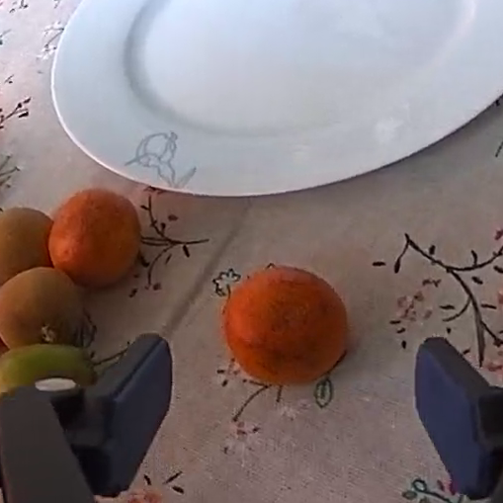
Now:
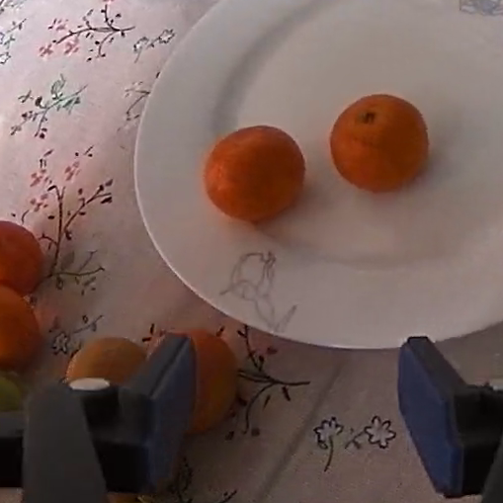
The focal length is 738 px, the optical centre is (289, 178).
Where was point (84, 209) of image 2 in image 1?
[3, 124]
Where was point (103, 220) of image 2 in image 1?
[19, 131]
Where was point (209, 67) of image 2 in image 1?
[123, 0]
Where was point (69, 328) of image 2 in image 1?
out of view
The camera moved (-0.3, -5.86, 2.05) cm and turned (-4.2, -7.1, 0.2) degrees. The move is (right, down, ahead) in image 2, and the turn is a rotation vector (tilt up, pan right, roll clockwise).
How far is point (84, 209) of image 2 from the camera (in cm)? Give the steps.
In image 1: (3, 124)
Lens distortion: too large to triangulate
Estimated depth ≈ 29.2 cm
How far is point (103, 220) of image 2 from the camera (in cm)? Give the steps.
In image 1: (19, 131)
Lens distortion: too large to triangulate
Estimated depth ≈ 28.4 cm
